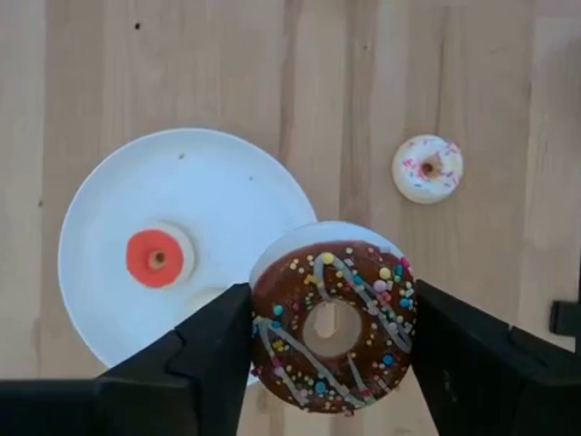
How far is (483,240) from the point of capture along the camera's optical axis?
0.297 m

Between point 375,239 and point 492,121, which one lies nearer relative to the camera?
point 375,239

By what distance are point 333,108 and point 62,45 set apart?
0.218 meters

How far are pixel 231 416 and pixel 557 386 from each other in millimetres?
59

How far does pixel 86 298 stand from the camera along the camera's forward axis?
290 millimetres

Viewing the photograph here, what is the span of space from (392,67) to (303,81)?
6.9 cm

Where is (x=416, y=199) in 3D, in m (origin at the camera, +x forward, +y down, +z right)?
(0.286, -0.014, 0.092)

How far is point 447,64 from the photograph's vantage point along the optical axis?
29.7cm

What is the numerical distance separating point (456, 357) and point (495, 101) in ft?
0.910

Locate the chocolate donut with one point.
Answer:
[334,326]

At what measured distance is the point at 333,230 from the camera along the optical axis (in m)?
0.096

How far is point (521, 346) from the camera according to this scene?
0.066 meters

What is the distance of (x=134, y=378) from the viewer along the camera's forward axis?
2.22 inches

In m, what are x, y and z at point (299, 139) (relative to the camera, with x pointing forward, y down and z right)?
(0.300, -0.060, 0.007)

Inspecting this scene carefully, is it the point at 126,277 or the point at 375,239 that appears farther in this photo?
the point at 126,277

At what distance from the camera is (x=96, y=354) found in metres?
0.290

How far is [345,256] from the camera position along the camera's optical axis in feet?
0.297

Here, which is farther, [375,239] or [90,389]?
[375,239]
